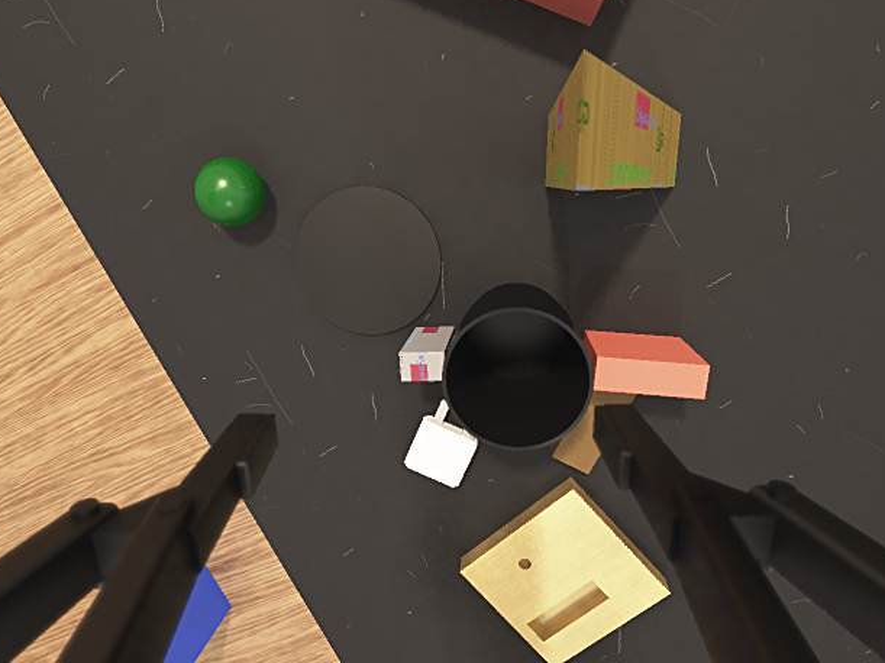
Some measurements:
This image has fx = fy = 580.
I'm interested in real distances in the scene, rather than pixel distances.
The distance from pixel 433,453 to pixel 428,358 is 9.5 cm.
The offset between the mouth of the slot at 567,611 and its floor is 1.1 cm.
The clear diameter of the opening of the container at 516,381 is 7.3 cm.
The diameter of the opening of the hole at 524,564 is 0.9 cm.
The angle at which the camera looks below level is 74°.
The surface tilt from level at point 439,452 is 0°.
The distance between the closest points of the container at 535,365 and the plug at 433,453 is 2.6 cm.
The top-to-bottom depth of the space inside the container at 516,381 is 9.7 cm.
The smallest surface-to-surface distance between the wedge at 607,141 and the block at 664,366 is 9.4 cm.
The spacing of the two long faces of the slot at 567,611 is 1.9 cm.
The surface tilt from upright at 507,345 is 90°.
